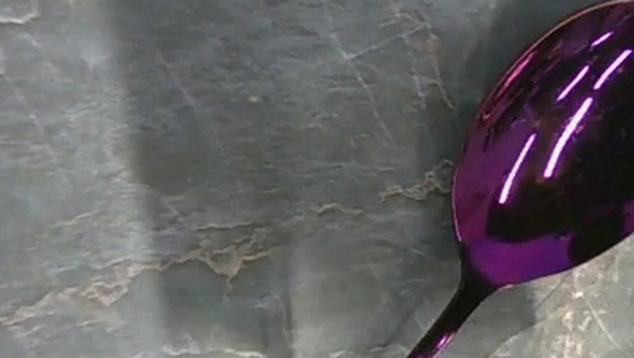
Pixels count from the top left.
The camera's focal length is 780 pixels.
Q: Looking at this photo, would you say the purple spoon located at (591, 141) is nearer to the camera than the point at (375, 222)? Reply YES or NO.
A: YES.
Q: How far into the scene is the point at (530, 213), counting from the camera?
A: About 12.4cm.
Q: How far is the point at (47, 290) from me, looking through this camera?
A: About 15.1cm.
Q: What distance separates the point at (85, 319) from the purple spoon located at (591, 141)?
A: About 9.9cm.
